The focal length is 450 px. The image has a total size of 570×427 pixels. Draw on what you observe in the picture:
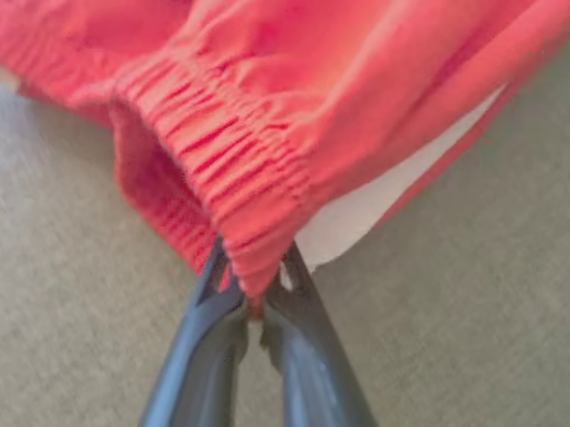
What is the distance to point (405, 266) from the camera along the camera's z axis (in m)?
0.154

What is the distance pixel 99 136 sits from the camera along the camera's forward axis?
155mm

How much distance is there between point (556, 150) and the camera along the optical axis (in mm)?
179

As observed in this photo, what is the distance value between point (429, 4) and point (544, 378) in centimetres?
12.8

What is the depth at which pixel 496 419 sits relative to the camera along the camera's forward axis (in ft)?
0.489

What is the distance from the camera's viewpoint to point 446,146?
0.454 feet

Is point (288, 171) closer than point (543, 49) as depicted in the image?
Yes

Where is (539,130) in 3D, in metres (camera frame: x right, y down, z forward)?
(0.102, -0.034, 0.181)

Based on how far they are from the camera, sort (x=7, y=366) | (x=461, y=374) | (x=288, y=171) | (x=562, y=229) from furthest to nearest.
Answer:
(x=562, y=229) > (x=461, y=374) > (x=7, y=366) > (x=288, y=171)

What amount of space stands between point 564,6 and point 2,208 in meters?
0.194

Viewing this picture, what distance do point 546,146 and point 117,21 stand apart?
0.552 ft

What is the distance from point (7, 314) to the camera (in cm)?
13.0

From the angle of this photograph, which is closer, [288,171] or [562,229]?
[288,171]

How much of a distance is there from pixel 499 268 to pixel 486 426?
52mm

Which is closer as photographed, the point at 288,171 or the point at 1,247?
the point at 288,171

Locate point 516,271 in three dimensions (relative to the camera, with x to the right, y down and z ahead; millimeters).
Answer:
(82, 20, 162)

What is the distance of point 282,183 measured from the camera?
0.093m

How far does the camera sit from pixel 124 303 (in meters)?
0.136

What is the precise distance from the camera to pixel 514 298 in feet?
0.523

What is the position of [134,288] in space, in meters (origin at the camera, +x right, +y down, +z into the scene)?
(-0.047, 0.024, 0.138)

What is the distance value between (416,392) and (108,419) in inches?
3.69

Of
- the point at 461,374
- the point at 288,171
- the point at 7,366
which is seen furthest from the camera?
the point at 461,374

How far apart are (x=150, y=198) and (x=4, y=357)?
0.209 feet
